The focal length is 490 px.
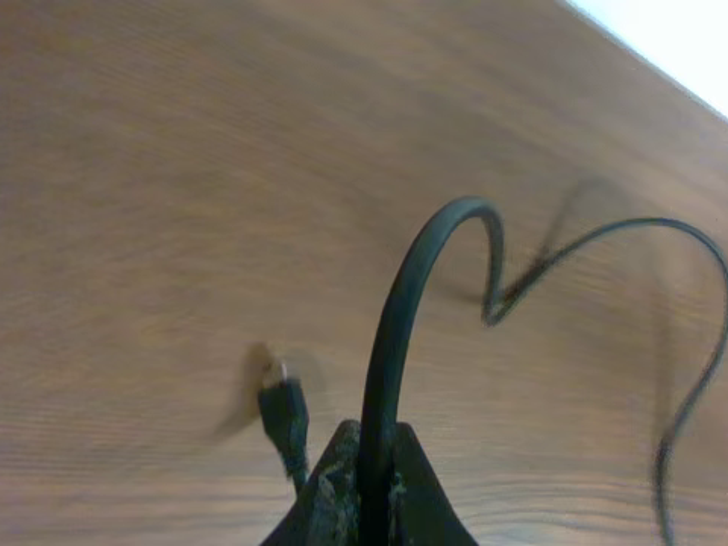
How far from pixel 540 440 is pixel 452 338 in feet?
0.313

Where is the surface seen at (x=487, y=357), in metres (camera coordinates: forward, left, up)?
(0.310, -0.079, -0.053)

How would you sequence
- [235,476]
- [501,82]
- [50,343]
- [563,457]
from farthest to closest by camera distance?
[501,82] → [563,457] → [235,476] → [50,343]

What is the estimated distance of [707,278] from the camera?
449mm

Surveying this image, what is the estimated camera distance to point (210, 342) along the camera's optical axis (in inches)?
9.21

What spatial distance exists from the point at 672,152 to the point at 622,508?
326 mm

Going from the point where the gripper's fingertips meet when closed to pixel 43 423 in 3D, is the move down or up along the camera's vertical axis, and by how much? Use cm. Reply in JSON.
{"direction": "down", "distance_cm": 2.6}

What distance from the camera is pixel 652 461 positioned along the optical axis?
1.207 feet

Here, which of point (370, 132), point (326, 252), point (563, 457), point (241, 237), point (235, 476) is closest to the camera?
point (235, 476)

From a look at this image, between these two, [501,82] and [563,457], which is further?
[501,82]

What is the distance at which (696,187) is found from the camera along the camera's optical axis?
0.467 m

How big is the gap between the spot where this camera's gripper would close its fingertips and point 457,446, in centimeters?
21.1

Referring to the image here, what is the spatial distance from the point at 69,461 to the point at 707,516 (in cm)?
46.0

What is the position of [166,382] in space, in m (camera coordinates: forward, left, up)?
(0.222, 0.088, -0.049)

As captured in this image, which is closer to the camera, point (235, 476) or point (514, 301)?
point (235, 476)

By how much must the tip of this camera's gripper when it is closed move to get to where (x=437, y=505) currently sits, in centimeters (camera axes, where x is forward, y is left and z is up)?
(-3.2, -0.6, 0.4)

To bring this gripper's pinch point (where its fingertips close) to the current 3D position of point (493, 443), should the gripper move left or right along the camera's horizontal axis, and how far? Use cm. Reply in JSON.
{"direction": "right", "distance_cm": 7.7}

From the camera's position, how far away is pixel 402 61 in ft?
1.042

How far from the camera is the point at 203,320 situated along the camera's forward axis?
23.4 centimetres

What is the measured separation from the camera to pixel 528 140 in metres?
0.361

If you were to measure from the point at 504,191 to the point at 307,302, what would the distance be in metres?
0.168

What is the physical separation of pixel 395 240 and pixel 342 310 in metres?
0.055

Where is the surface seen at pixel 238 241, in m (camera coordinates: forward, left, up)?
(0.248, 0.062, 0.015)

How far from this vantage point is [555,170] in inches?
14.59

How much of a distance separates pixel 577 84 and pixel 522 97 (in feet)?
0.235

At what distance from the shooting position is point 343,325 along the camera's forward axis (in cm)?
26.7

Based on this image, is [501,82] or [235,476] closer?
[235,476]
